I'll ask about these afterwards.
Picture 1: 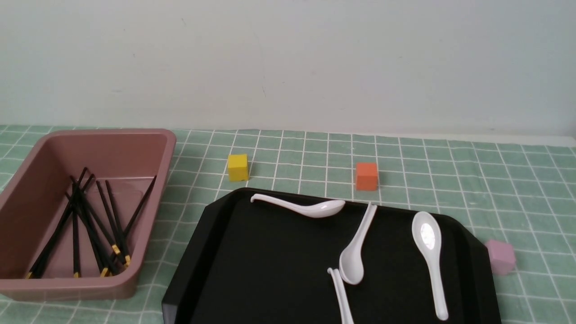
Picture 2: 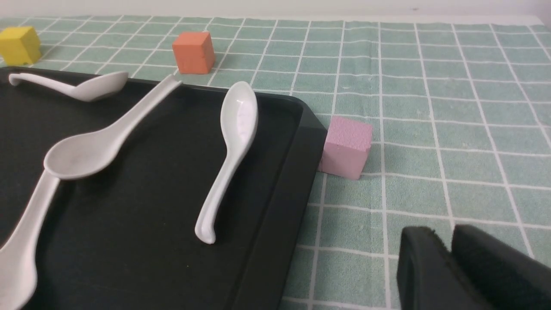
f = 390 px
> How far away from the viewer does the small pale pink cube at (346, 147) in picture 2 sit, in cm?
~29 cm
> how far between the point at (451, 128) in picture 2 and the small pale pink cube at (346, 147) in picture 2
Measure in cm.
~12 cm
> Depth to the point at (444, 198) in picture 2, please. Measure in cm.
~30 cm
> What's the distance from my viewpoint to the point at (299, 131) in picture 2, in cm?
~32 cm
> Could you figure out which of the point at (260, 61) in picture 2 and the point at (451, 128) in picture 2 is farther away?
The point at (260, 61) in picture 2
